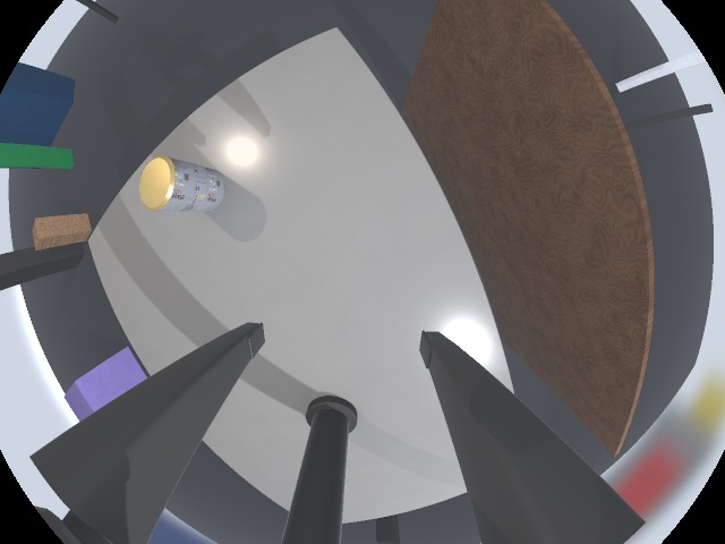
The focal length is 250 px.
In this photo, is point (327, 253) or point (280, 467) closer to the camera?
point (327, 253)

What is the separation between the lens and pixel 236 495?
1374 mm

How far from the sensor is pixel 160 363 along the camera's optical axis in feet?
1.283

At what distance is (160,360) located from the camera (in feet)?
1.278

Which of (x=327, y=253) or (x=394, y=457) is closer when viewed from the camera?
(x=327, y=253)

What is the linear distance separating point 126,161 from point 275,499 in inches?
66.56

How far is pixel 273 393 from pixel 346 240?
0.974ft

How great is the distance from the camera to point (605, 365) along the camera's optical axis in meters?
0.321

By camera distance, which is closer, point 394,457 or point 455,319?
point 455,319

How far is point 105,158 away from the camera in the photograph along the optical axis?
0.838 meters

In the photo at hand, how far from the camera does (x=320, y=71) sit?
285mm

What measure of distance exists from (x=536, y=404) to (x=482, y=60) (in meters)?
1.641

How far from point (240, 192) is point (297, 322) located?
21.1 centimetres

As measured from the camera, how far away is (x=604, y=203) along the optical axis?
23.0 centimetres

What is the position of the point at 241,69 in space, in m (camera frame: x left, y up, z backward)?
(0.544, 0.912, -0.780)

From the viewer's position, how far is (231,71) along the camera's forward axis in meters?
0.780

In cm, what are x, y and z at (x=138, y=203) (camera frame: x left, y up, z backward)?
(41.7, 12.8, -32.5)
